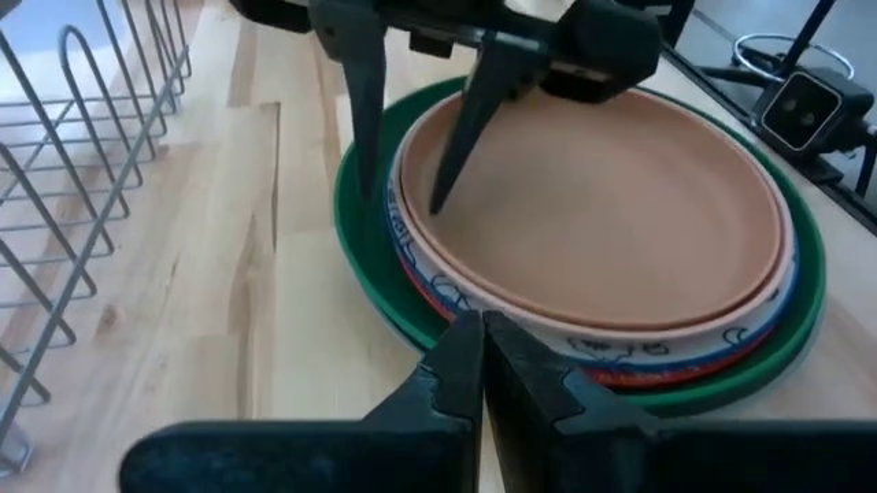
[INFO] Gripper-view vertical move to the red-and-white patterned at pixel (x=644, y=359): down
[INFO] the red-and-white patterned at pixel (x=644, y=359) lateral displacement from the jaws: right 6.6cm
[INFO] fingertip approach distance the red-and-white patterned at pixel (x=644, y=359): 4.7cm
